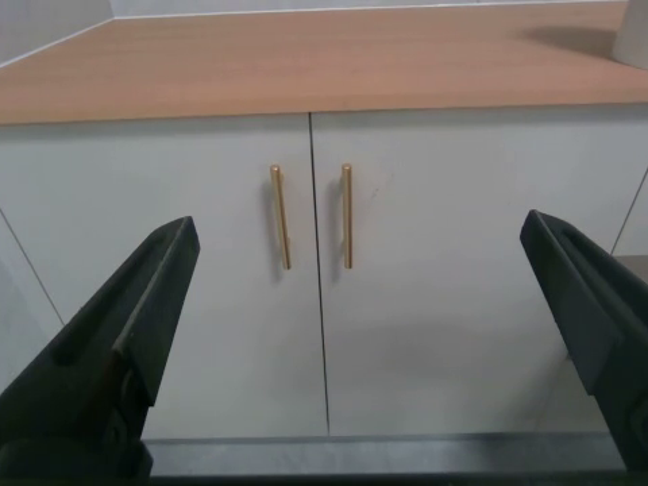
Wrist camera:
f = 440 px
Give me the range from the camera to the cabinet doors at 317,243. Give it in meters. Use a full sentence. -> The camera is separated from the cabinet doors at 317,243 by 0.574 m.
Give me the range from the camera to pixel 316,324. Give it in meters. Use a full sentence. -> The camera is separated from pixel 316,324 by 0.668 m.
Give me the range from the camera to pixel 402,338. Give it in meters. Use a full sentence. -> The camera is separated from pixel 402,338 by 0.688 m.
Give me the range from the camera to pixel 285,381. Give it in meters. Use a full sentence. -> The camera is separated from pixel 285,381 by 0.752 m.
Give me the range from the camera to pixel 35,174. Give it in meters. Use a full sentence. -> The camera is separated from pixel 35,174 by 0.516 m.
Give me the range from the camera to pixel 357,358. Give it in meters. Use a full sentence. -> The camera is separated from pixel 357,358 by 0.718 m.
